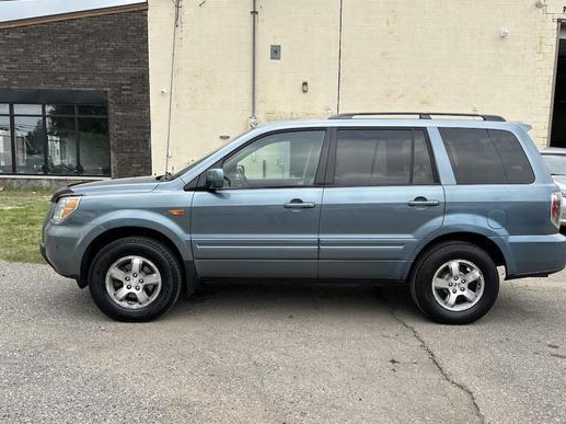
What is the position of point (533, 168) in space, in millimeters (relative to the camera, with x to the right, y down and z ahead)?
(2306, -402, 5041)

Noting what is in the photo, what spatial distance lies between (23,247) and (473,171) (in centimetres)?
658

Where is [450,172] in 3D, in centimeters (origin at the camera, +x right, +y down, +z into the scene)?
(153, -36, 503)

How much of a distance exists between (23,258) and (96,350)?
3945mm

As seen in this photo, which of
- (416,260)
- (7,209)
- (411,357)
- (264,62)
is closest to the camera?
(411,357)

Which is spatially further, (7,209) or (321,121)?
(7,209)

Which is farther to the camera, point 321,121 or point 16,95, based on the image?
point 16,95

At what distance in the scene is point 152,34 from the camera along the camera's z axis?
1567 cm

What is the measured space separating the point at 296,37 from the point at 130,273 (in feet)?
39.6

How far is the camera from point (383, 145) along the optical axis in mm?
5109

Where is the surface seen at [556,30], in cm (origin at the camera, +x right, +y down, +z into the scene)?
(771, -511, 1552)

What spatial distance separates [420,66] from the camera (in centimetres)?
1572

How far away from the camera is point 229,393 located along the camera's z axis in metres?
3.59

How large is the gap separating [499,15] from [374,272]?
13.1 m

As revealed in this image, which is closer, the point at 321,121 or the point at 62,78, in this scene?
the point at 321,121

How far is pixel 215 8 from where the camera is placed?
50.9 feet

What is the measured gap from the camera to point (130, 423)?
126 inches

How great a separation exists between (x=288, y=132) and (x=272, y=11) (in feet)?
37.7

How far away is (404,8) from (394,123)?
11640 mm

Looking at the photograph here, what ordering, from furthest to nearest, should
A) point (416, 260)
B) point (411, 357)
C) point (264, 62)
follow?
point (264, 62)
point (416, 260)
point (411, 357)

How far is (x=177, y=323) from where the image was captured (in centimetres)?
498

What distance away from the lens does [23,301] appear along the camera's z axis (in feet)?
18.6

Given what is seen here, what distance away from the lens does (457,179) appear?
502 centimetres
